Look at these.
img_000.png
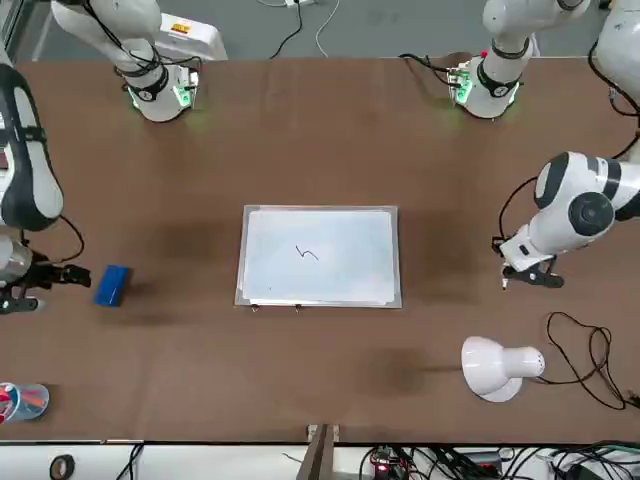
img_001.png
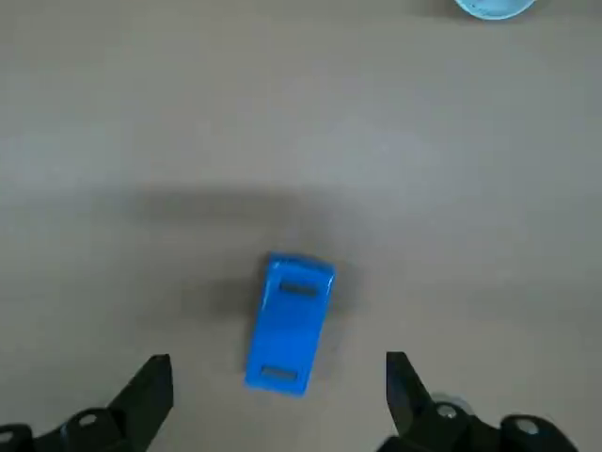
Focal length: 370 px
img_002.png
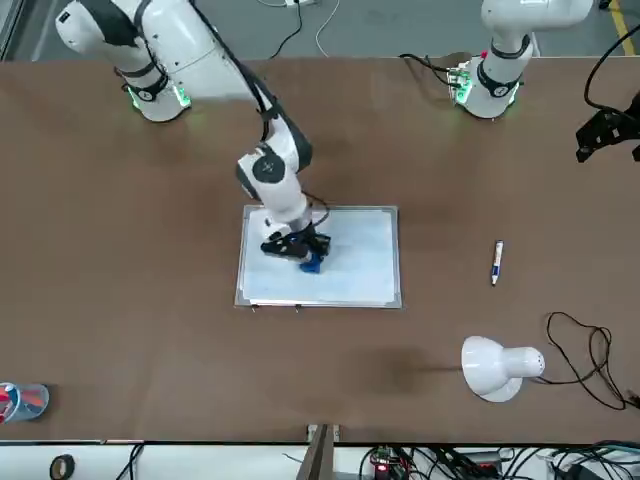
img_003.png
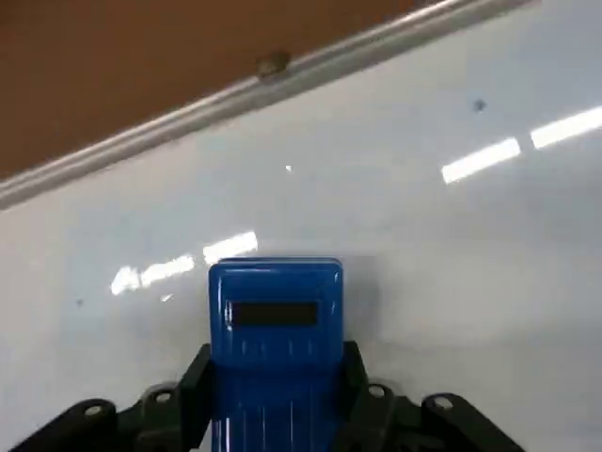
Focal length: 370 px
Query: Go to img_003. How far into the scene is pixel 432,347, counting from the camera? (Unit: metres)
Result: 0.155 metres
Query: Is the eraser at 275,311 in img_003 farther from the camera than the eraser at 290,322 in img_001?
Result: No
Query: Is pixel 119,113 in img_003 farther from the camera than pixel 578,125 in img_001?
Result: No
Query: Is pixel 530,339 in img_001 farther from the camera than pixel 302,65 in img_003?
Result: Yes
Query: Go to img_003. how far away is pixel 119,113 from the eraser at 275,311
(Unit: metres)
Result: 0.155 metres
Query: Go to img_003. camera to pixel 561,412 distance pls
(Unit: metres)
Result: 0.143 metres
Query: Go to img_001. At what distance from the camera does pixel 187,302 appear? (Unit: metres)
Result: 0.320 metres
